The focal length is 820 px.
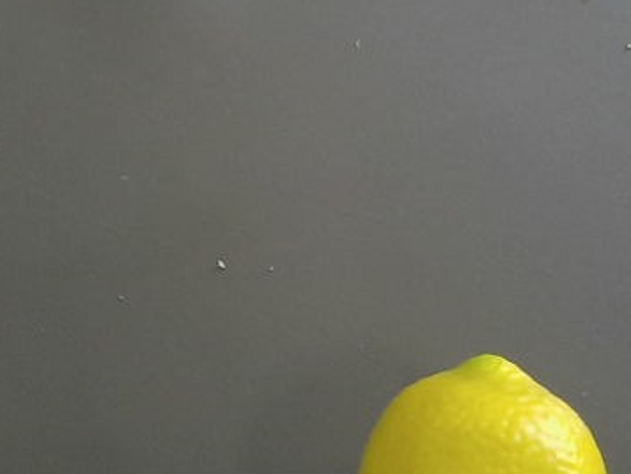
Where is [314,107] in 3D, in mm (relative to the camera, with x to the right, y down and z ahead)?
(0, -46, 293)

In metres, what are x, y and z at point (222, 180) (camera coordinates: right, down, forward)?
(-0.032, -0.020, 0.283)

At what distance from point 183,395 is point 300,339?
0.040 meters

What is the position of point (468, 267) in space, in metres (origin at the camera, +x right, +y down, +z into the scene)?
(0.051, 0.010, 0.273)

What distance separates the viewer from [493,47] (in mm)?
302

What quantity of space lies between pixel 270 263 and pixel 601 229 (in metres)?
0.112

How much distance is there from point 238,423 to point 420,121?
0.397ft

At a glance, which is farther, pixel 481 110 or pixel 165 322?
pixel 481 110

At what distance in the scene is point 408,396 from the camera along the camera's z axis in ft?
0.707

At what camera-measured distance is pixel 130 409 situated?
0.840ft

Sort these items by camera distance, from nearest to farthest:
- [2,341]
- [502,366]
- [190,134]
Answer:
1. [502,366]
2. [2,341]
3. [190,134]

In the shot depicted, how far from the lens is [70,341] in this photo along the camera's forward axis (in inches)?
10.36

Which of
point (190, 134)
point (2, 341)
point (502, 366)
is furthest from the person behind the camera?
point (190, 134)

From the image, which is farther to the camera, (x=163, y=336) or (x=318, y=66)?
(x=318, y=66)

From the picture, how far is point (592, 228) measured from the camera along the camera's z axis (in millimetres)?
278

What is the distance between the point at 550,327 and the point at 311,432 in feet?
0.274

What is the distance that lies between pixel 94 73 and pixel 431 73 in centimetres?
12.2

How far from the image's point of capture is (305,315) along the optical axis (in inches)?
10.50

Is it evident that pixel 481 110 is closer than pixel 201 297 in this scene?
No

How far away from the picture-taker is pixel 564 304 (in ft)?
0.880

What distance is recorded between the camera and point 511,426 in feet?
0.633

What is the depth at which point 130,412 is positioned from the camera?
256mm

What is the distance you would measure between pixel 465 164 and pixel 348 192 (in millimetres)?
42
